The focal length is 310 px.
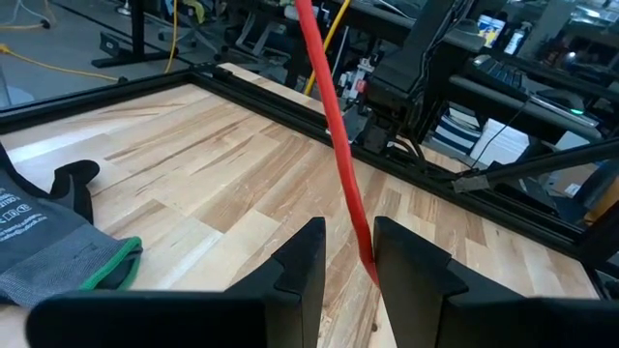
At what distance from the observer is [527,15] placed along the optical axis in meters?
2.918

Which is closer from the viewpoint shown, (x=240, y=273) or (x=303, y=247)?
(x=303, y=247)

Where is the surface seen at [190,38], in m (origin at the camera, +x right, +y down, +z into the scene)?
(-1.264, -1.435, 3.210)

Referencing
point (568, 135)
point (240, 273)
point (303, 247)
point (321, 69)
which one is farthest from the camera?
point (568, 135)

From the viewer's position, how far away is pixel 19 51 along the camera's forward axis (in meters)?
2.166

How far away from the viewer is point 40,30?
8.321 feet

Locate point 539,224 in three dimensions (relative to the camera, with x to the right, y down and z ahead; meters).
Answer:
(0.366, 0.077, 0.501)

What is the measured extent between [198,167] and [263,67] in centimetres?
258.7

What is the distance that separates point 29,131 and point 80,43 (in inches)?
115.20

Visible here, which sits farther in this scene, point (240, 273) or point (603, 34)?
point (603, 34)

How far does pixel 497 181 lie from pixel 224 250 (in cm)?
40.2

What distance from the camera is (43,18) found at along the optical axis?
2738mm

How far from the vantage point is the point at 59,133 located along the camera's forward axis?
1.215 feet

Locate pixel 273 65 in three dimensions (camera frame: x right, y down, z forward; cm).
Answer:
(-34.5, -98.2, 274.4)

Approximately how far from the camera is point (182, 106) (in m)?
0.508

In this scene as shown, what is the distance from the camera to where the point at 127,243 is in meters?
0.246

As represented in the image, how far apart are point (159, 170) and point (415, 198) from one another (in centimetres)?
36.1

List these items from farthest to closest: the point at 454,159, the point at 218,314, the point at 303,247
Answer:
the point at 454,159, the point at 303,247, the point at 218,314

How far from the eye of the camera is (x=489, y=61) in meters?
0.929

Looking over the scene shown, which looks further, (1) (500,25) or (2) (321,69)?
(1) (500,25)

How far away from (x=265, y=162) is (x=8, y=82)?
89.65 inches

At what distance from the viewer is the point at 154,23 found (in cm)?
335.2

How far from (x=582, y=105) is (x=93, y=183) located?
1083mm
